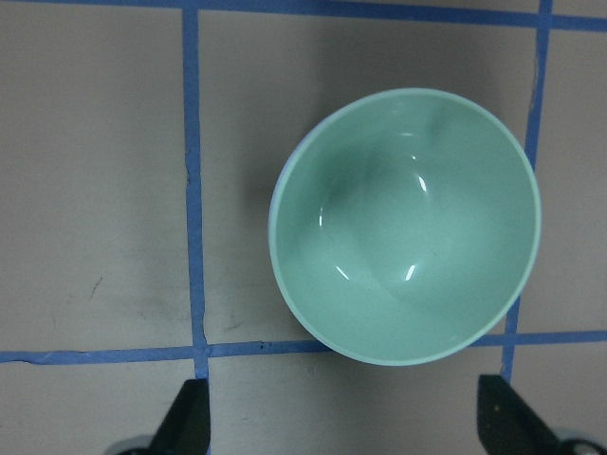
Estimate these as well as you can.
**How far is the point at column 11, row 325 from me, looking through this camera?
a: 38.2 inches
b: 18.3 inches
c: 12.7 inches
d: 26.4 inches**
c

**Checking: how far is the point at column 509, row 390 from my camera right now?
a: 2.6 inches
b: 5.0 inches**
b

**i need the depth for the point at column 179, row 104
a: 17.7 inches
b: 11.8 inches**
b

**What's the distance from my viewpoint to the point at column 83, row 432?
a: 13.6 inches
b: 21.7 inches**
a

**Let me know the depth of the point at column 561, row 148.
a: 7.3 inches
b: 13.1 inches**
b

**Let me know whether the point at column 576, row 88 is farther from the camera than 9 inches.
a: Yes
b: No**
a

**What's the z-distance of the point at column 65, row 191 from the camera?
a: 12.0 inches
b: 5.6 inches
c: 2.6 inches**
a

